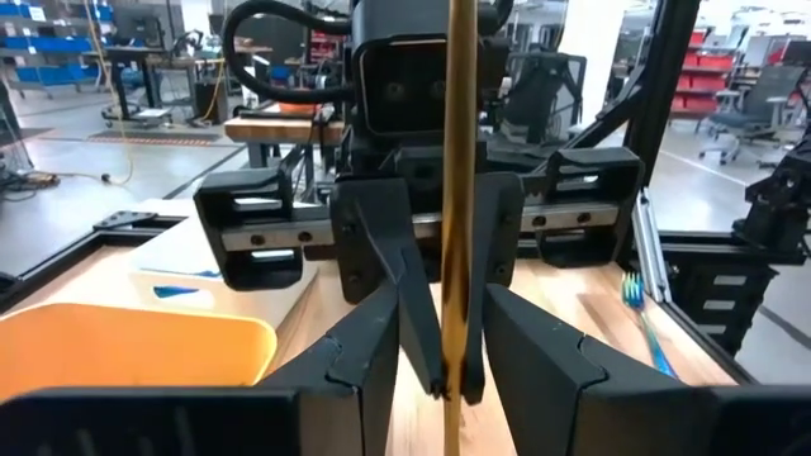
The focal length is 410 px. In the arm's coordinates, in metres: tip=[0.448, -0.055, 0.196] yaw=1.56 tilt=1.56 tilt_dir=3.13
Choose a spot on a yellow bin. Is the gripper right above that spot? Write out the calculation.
Yellow bin: at (71, 343)
Going straight down, the gripper lands at: (446, 303)
Offset right in the picture ≈ -0.268 m
Offset up in the picture ≈ 0.169 m (as if seen from straight overhead; perspective puts the point's pixel below the landing spot)
Picture right, in the arm's axes = (cos(yaw), sin(yaw)) = (cos(1.56), sin(1.56)) = (0.011, 1.000)
Picture up, in the arm's axes = (-sin(yaw), cos(yaw)) = (-1.000, 0.011)
Move = offset right * picture right + offset up * picture up = -0.268 * (0.011, 1.000) + 0.169 * (-1.000, 0.011) = (-0.172, -0.266) m
New position = tip + move = (0.448, -0.055) + (-0.172, -0.266) = (0.276, -0.321) m
Distance to move = sqrt((-0.172)^2 + (-0.266)^2) = 0.317 m
Lined up (within 0.02 m)? 0.317 >= 0.02, so no
